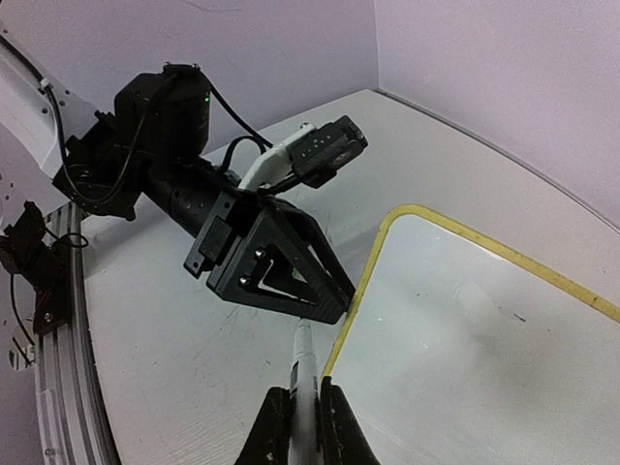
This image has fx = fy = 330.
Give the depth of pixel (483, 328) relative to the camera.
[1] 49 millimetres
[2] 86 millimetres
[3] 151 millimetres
[3] 151 millimetres
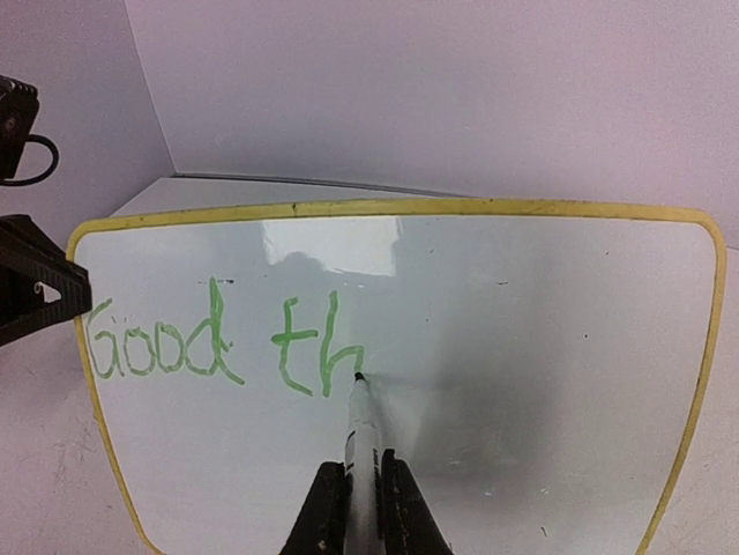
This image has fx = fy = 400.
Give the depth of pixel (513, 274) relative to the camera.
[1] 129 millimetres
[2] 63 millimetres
[1] 129 millimetres
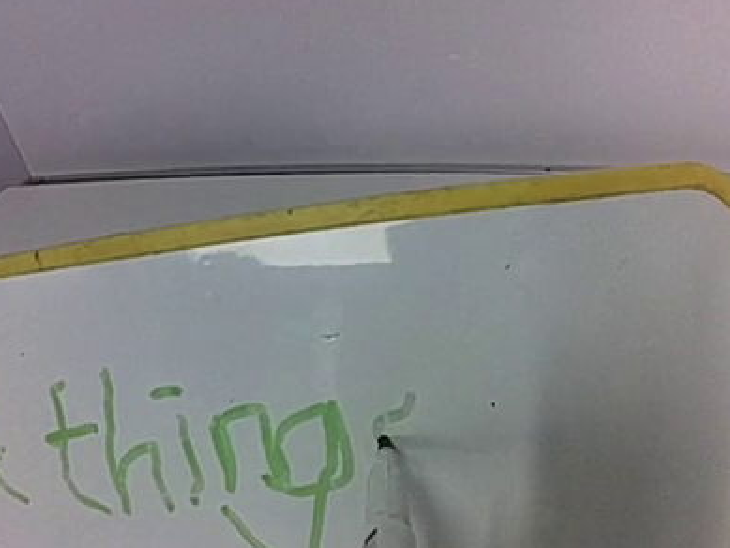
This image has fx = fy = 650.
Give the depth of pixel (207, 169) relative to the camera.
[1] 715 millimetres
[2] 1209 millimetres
[1] 715 millimetres
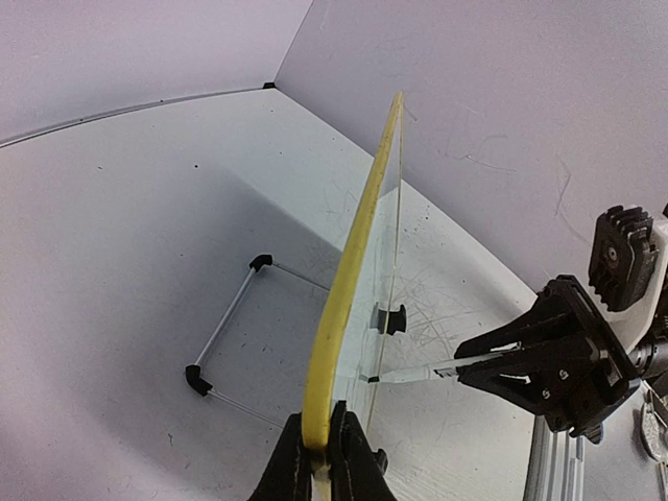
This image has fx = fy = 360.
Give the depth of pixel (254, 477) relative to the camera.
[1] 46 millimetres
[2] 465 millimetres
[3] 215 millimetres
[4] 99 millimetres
[3] 215 millimetres
